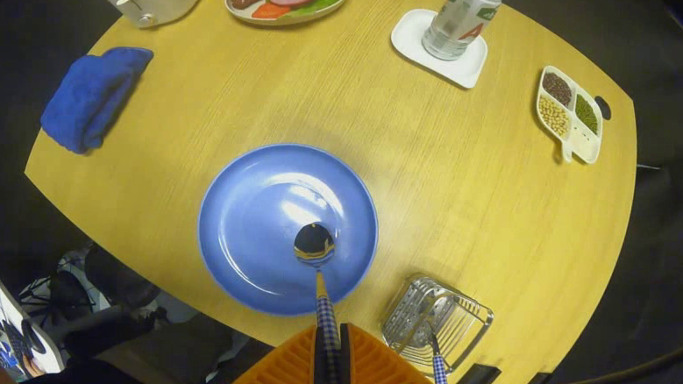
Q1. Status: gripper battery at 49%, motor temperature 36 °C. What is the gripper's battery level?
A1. 49%

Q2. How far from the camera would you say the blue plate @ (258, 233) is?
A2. 32.9 cm.

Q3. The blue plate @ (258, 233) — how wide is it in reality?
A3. 20.7 cm.

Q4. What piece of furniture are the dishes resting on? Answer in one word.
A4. Table

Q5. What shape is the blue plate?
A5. The blue plate is round.

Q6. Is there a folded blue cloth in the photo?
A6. Yes, there is a folded blue cloth near the left edge of the table.

